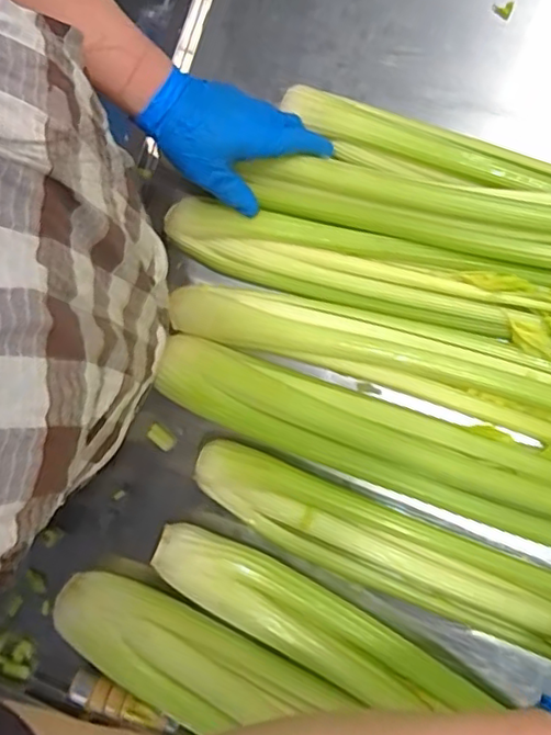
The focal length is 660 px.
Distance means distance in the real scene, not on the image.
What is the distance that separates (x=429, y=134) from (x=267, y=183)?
5.83 inches

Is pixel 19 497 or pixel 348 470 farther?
pixel 348 470

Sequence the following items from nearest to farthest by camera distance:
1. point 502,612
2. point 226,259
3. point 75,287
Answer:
point 75,287
point 502,612
point 226,259

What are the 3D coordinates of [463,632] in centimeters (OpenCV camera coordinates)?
(15.2, 20.8, 57.3)

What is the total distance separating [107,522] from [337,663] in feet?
0.761

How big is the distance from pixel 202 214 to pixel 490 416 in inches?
11.76

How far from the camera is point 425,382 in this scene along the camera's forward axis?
0.548m

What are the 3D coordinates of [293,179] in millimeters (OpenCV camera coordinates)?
(16, -165, 556)

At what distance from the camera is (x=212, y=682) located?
56.7 centimetres

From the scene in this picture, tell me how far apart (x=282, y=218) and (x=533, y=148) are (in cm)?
24.0

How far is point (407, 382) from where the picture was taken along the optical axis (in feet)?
1.814

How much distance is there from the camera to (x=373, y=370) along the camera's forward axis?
55.4 centimetres

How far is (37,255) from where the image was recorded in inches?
11.59

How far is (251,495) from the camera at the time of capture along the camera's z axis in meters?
0.563

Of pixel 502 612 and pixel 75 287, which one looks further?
pixel 502 612

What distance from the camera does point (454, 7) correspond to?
58.2cm

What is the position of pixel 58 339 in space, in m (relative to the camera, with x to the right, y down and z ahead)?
(-0.097, -0.014, 0.300)

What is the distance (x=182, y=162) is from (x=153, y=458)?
0.383 m

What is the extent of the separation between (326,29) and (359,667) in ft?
1.846

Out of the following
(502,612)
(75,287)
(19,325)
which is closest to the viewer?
(19,325)

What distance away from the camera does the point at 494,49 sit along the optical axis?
582mm

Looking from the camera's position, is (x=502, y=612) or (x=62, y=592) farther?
(x=62, y=592)

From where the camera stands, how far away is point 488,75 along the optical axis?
1.912 feet
